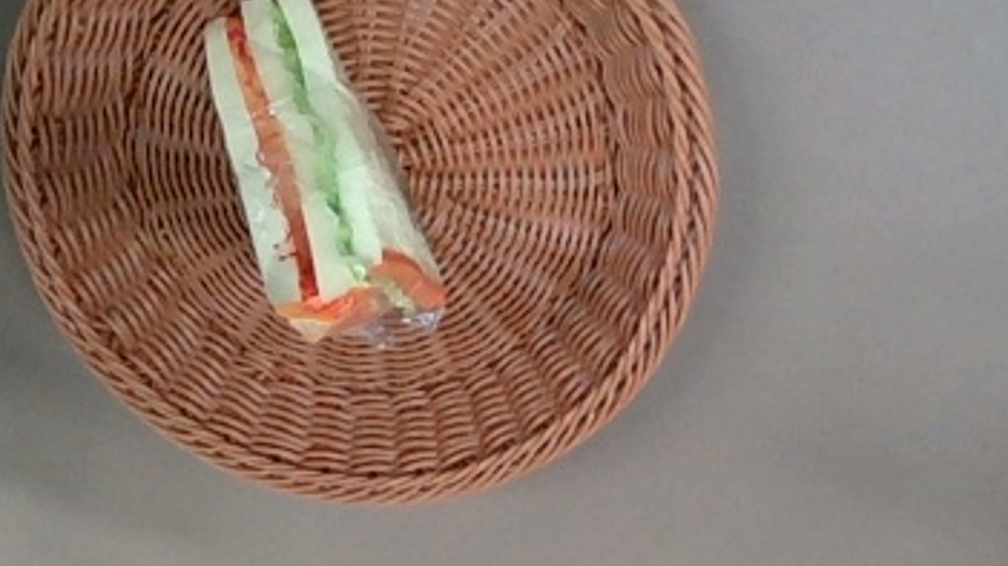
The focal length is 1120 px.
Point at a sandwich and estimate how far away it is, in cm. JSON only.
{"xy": [320, 173], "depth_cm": 40.4}
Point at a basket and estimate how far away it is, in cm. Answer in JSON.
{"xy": [561, 33], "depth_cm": 45.9}
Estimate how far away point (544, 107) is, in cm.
46.7
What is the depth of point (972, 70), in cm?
45.8
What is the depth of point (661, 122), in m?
0.436
